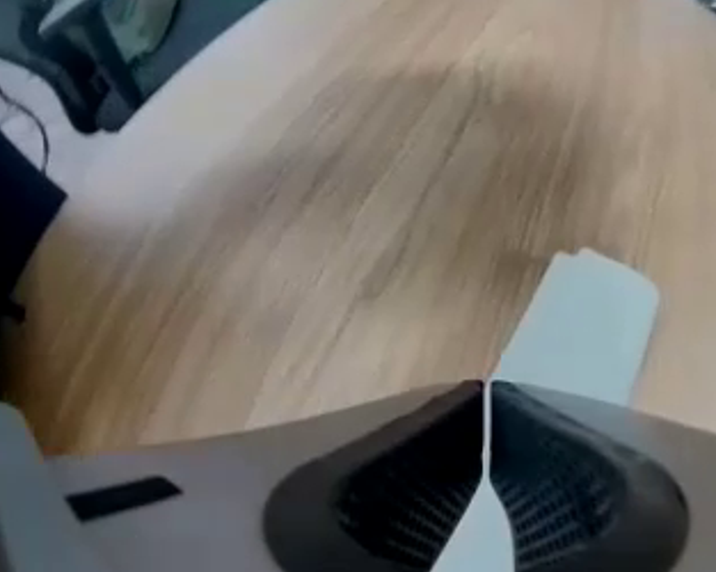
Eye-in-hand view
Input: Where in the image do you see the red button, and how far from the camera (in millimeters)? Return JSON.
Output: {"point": null, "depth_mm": null}
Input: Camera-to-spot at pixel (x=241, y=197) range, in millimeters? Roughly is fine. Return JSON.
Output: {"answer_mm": 215}
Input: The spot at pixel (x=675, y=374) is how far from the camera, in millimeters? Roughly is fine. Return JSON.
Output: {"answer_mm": 139}
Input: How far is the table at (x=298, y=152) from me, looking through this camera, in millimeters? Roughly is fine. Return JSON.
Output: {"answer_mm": 220}
